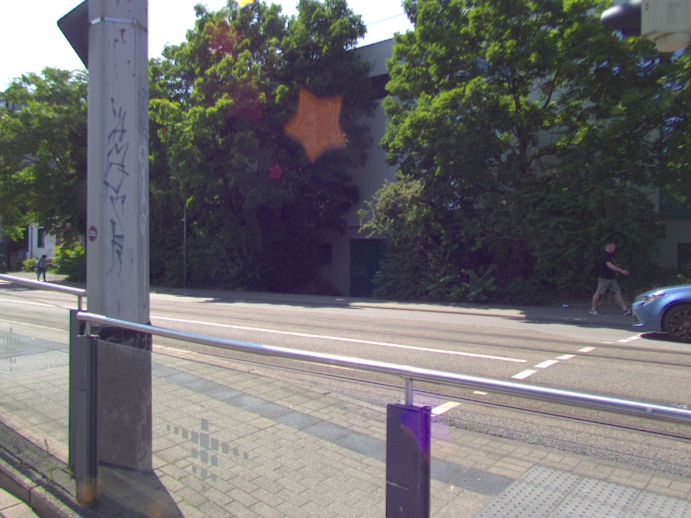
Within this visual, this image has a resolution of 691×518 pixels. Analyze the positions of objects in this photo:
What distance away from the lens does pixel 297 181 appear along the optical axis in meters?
26.0

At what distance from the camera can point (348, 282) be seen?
28.0 meters

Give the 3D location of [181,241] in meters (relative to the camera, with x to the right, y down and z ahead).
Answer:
(-7.43, -0.77, 25.70)

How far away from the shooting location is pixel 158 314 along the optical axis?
1283 cm

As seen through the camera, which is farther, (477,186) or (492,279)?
(477,186)

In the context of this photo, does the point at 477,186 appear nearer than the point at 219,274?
Yes

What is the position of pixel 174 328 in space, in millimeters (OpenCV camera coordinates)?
(-3141, 1238, 10501)

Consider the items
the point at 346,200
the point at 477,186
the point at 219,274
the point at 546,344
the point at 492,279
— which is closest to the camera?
the point at 546,344

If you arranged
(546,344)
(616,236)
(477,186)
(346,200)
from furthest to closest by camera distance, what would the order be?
(346,200) → (477,186) → (616,236) → (546,344)

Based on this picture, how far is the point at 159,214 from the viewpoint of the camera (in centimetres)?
2542

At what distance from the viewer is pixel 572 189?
51.4ft

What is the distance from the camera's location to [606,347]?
8402 mm

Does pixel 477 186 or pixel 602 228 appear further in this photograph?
pixel 477 186

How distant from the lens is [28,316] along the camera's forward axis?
41.0ft

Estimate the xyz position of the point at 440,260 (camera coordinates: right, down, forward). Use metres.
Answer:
(2.90, 0.04, 18.09)

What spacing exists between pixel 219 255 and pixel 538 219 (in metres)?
14.2

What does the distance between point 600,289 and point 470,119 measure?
6.66 meters

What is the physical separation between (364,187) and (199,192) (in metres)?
8.12

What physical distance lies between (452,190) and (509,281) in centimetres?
315

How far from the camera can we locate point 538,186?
15781mm

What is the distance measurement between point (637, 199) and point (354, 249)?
14.7 m

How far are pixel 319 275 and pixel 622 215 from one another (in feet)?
47.5

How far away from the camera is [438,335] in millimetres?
9486
